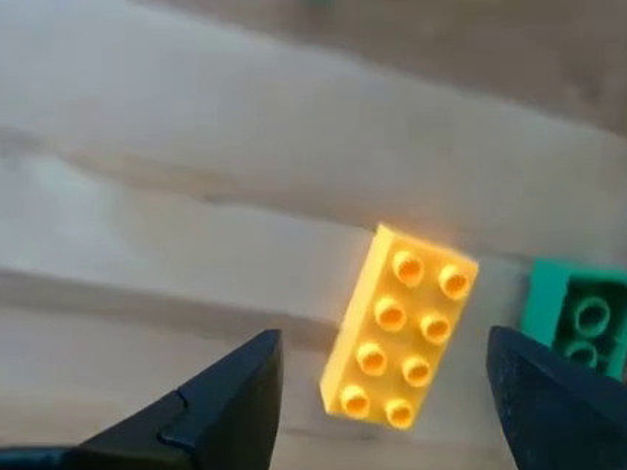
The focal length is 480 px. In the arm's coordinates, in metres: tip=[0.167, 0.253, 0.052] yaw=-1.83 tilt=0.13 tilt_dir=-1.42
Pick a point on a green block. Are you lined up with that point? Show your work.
Green block: pixel (582, 315)
Spot straight below the gripper: (361, 276)
Gap right in the image ≈ 0.078 m
Gap up in the image ≈ -0.016 m
Image right, in the arm's axes = (cos(yaw), sin(yaw)) = (cos(-1.83), sin(-1.83)) = (-0.256, -0.967)
Image up, in the arm's axes = (-sin(yaw), cos(yaw)) = (0.967, -0.256)
Move = gap right × image right + gap up × image up = 0.078 × (-0.256, -0.967) + (-0.016) × (0.967, -0.256) = (-0.035, -0.071) m
Goal = tip + move = (0.167, 0.253) + (-0.035, -0.071) = (0.132, 0.182) m
Distance to move = √((-0.035)² + (-0.071)²) = 0.079 m
Lined up (within 0.02 m)? 0.079 ≥ 0.02, so no
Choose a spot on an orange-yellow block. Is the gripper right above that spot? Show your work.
Orange-yellow block: pixel (398, 326)
Spot straight below the gripper: (361, 276)
Gap right in the image ≈ 0.011 m
Gap up in the image ≈ -0.014 m
Image right, in the arm's axes = (cos(yaw), sin(yaw)) = (cos(-1.83), sin(-1.83)) = (-0.256, -0.967)
Image up, in the arm's axes = (-sin(yaw), cos(yaw)) = (0.967, -0.256)
Move = gap right × image right + gap up × image up = 0.011 × (-0.256, -0.967) + (-0.014) × (0.967, -0.256) = (-0.016, -0.007) m
Goal = tip + move = (0.167, 0.253) + (-0.016, -0.007) = (0.151, 0.246) m
Distance to move = √((-0.016)² + (-0.007)²) = 0.017 m
Lined up (within 0.02 m)? 0.017 < 0.02, so yes
